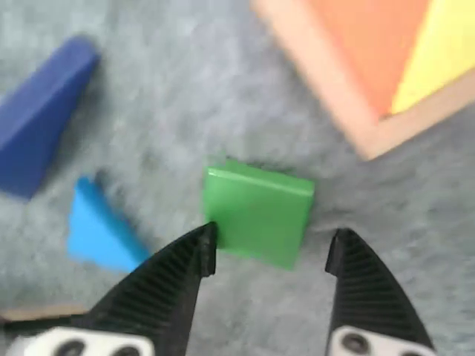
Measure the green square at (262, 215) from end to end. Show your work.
True span ≈ 3.5 cm
Endpoints: (204, 200), (305, 226)
Apparent span = √((305 − 204)² + (226 − 200)²) = 104 px
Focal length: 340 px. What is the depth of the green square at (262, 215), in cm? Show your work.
Depth = focal length × true span / apparent span = 340 × 3.5 / 104 = 11.4 cm
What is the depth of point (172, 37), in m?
0.09
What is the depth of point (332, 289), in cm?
13.9
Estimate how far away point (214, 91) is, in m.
0.10
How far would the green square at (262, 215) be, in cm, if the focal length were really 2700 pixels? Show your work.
Depth = focal length × true span / apparent span = 2700 × 3.5 / 104 = 90.9 cm
